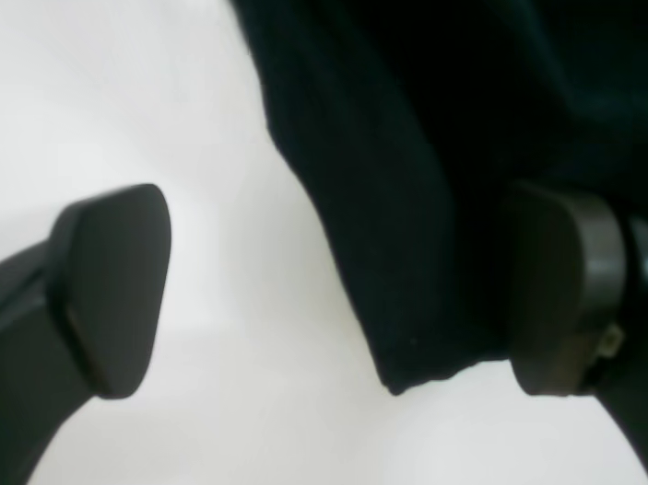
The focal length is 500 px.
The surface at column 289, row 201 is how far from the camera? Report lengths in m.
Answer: 0.150 m
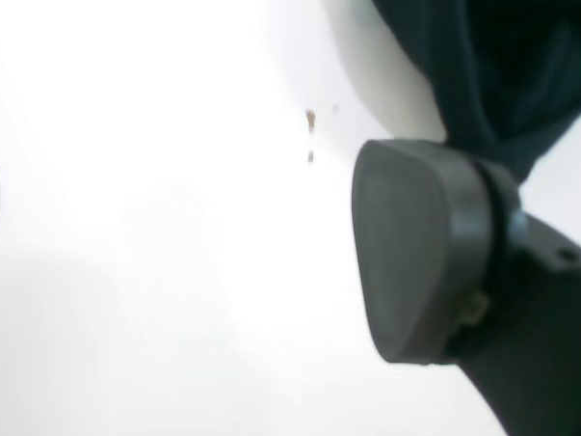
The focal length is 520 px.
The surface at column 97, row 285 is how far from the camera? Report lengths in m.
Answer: 0.210 m
